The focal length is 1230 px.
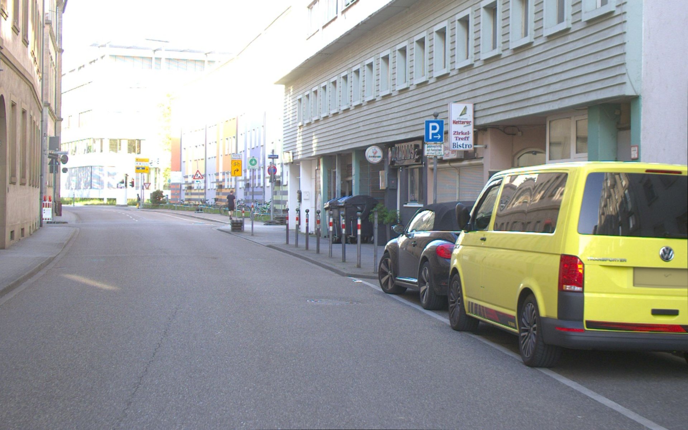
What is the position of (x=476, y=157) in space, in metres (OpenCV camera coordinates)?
(3.03, -1.19, 27.64)

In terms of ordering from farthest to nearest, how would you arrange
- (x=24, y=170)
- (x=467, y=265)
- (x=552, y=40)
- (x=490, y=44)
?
(x=24, y=170) → (x=490, y=44) → (x=552, y=40) → (x=467, y=265)

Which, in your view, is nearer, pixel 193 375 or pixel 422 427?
pixel 422 427

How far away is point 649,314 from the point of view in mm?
10440

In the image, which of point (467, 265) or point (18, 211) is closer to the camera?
point (467, 265)

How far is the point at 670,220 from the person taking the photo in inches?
412

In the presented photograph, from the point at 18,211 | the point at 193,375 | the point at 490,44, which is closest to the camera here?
the point at 193,375

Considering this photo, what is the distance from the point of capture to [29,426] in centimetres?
814

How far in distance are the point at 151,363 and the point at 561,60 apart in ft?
40.6

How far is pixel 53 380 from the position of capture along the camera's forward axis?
10.0 m

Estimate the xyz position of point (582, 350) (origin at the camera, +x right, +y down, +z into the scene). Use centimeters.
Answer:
(202, 117, 1034)

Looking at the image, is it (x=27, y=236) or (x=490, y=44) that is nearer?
(x=490, y=44)

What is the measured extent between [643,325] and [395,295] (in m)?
8.64

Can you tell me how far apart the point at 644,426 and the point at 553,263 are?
8.45 feet

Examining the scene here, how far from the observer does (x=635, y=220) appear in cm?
1045

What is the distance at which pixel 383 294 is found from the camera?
63.1 feet

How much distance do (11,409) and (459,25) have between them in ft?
66.8

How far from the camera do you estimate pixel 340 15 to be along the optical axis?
4459cm

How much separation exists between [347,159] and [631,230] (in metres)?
32.8

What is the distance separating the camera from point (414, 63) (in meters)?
32.6

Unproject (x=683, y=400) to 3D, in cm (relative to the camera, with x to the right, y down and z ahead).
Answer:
(273, 151, 979)

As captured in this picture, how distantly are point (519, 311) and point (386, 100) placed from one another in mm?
23789

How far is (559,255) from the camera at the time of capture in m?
10.8
